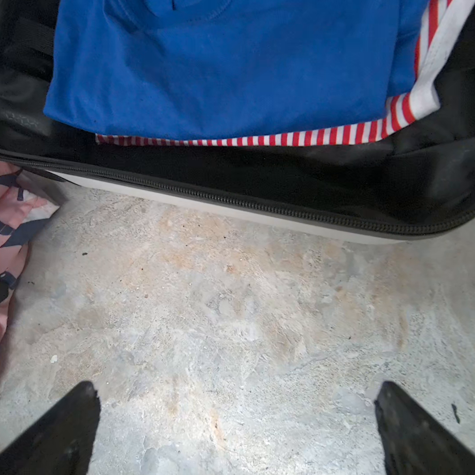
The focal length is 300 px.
Query: Should the robot shift its gripper right or left to close the space between the gripper and the blue garment at pixel (261,35)?
Result: right
Query: Would the fingertips stop short of being level with the blue garment at pixel (261,35) if the gripper moved 20 in the way it points?
Result: no
